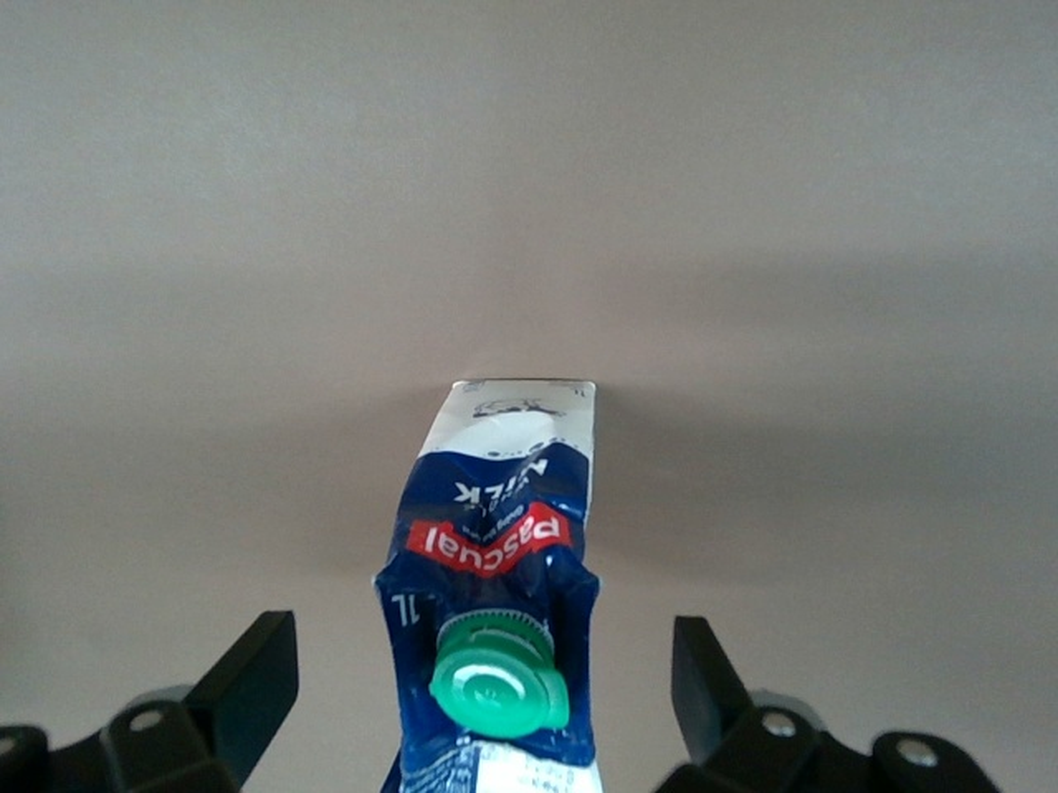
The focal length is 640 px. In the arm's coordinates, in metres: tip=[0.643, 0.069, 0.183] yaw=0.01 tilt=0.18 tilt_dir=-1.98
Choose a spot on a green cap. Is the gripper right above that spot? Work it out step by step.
Green cap: at (498, 684)
Spot straight below the gripper: (491, 631)
Offset right in the image ≈ 0.003 m
Offset up in the image ≈ -0.005 m
Image right, in the arm's axes = (cos(yaw), sin(yaw)) = (cos(0.01), sin(0.01)) = (1.000, 0.010)
Image up, in the arm's axes = (-sin(yaw), cos(yaw)) = (-0.010, 1.000)
Move = offset right · image right + offset up · image up = 0.003 · (1.000, 0.010) + (-0.005) · (-0.010, 1.000) = (0.003, -0.005) m
Target = tip + move = (0.643, 0.069) + (0.003, -0.005) = (0.646, 0.064) m
Distance to move = √(0.003² + (-0.005)²) = 0.006 m
Lined up (within 0.02 m)? 0.006 < 0.02, so yes
